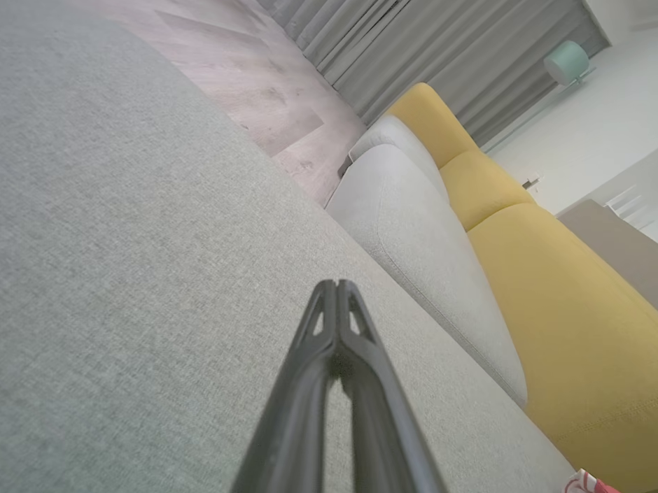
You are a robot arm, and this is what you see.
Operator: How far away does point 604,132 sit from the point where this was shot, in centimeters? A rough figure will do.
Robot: ~201 cm
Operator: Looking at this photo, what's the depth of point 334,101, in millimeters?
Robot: ~3029 mm
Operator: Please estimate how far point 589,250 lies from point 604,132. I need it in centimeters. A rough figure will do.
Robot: ~139 cm
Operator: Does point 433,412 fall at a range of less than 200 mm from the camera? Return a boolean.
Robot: false
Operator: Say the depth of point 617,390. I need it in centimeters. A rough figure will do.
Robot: ~67 cm
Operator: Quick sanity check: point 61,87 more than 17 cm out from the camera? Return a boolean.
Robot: true
